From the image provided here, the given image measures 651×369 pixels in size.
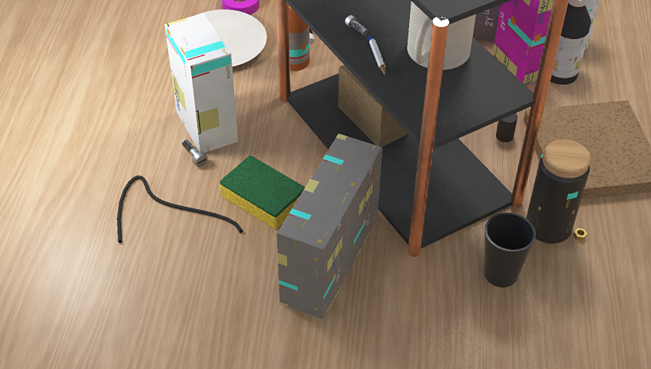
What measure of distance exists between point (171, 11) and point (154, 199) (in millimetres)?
456

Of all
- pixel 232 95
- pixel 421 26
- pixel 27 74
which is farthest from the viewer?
pixel 27 74

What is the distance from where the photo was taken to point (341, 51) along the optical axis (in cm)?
142.9

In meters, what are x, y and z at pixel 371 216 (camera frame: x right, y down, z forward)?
(0.067, 0.046, 1.460)

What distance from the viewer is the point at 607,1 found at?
185.9cm

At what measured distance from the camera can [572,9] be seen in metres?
1.611

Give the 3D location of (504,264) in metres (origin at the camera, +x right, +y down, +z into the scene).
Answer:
(0.241, 0.107, 1.368)

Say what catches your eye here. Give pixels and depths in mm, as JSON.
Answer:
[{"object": "bolt", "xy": [355, 24], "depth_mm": 1452}, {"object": "box", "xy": [328, 225], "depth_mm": 1292}]

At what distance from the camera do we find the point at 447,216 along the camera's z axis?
4.893 feet

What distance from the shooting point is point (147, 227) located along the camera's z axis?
4.869 ft

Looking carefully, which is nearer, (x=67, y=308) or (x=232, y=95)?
(x=67, y=308)

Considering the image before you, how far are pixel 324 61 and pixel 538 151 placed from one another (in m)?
0.400

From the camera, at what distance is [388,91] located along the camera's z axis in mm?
1373

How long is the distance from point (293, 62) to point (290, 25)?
0.077 m

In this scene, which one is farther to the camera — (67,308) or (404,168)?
(404,168)

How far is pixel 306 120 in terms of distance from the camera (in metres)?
1.628

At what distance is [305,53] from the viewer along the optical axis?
1.705m

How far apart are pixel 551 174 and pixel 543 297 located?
17.3 cm
